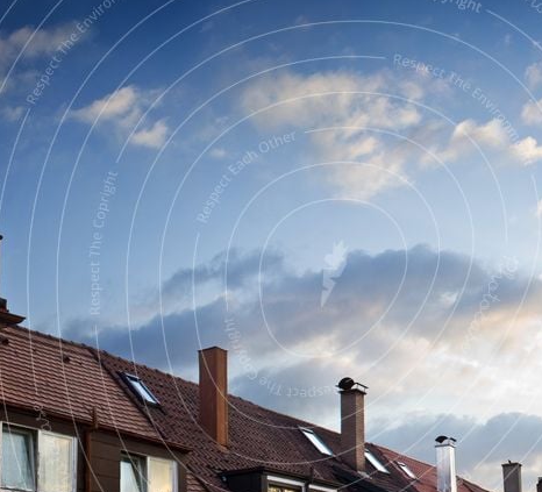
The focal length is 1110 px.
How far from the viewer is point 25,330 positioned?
15579 mm

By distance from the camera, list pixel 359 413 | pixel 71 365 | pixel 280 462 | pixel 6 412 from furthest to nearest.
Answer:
pixel 359 413 → pixel 280 462 → pixel 71 365 → pixel 6 412

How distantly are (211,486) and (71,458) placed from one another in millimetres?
3786

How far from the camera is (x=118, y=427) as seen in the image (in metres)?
14.5

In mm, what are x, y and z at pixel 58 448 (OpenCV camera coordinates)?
(-2429, 2320, 12728)

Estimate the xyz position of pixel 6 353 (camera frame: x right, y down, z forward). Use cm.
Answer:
(-345, 140, 1461)

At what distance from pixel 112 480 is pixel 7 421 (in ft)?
6.15

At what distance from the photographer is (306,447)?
70.2 ft

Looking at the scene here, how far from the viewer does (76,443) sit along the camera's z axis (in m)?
12.9

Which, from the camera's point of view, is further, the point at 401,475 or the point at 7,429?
the point at 401,475

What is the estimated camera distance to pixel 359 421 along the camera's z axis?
22707 millimetres

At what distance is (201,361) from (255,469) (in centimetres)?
249

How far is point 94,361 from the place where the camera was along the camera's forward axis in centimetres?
1678

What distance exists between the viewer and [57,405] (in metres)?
14.0

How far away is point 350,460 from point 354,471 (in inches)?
17.6

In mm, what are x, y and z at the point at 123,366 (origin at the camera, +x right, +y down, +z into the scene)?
(-2351, 1939, 17798)

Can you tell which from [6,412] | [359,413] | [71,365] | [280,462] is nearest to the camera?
[6,412]

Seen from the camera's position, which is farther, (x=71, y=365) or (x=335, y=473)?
(x=335, y=473)

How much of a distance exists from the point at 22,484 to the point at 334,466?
1005cm

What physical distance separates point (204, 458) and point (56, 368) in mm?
2994

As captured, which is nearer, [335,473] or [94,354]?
[94,354]

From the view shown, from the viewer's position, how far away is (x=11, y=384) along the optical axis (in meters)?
13.5

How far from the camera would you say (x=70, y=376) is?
15471mm
